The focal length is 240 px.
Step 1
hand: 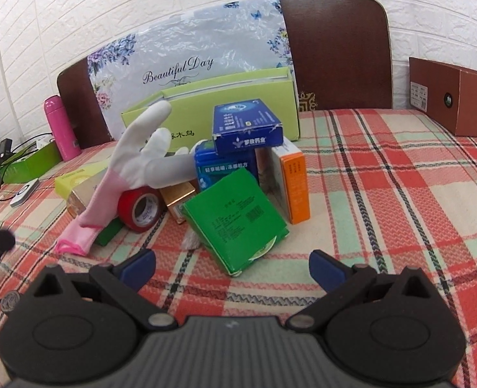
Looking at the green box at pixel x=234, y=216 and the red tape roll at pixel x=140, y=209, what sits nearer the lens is the green box.
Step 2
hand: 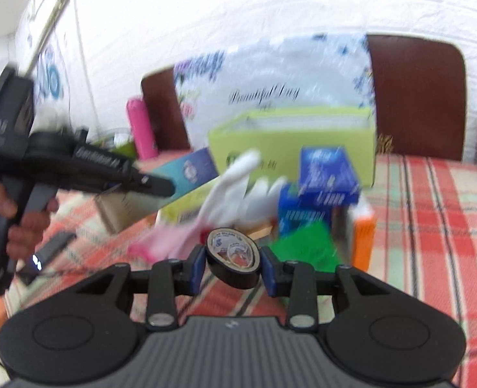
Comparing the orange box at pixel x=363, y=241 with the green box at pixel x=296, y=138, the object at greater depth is the green box.
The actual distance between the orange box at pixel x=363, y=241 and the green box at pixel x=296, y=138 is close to 19.7 cm.
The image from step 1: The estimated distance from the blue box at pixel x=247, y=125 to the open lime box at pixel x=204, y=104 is 16.1 cm.
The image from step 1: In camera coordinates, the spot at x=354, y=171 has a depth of 25.6 cm.
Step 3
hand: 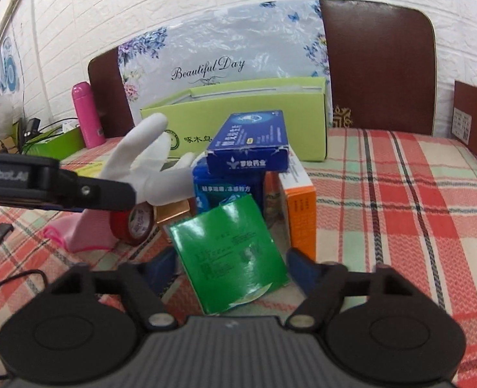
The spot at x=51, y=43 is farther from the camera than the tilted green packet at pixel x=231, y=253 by 42.5 cm.
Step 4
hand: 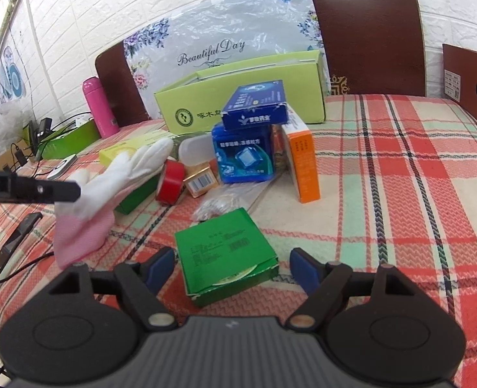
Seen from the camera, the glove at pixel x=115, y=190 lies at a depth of 20.7 cm.
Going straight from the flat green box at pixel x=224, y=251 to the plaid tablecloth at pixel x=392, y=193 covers 15.7 cm.
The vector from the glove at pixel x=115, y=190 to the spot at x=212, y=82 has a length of 21.9 cm.
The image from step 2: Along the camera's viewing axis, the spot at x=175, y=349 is 4.5 cm out.
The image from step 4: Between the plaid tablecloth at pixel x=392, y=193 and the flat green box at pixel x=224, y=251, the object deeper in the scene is the plaid tablecloth.
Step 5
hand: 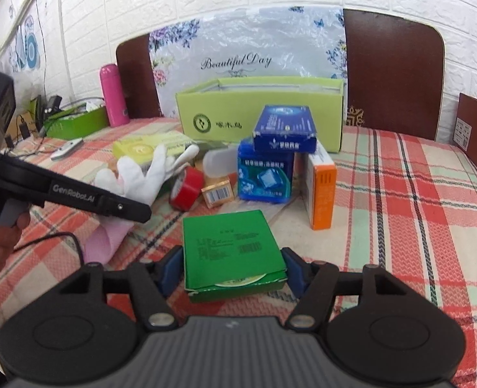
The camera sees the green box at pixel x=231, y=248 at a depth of 13.2 cm.
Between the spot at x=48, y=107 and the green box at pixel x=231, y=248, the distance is 104.6 cm.
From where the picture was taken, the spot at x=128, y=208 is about 16.2 cm away.
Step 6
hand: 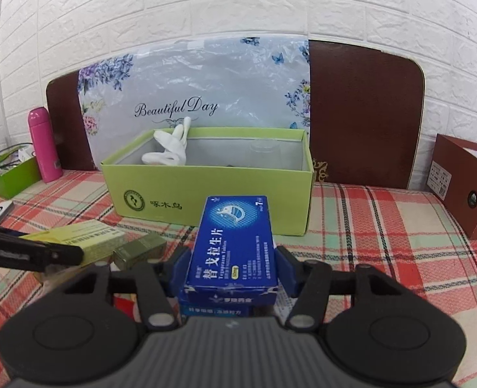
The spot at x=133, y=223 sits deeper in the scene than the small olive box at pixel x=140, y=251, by 8.6 cm.
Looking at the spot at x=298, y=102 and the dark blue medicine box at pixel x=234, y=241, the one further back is the spot at x=298, y=102.
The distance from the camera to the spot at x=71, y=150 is 51.3 cm.
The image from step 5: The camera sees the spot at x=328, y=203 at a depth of 20.0 cm.
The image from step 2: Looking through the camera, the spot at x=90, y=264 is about 28.4 cm away.
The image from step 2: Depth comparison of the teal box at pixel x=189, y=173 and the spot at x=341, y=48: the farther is the spot at x=341, y=48.
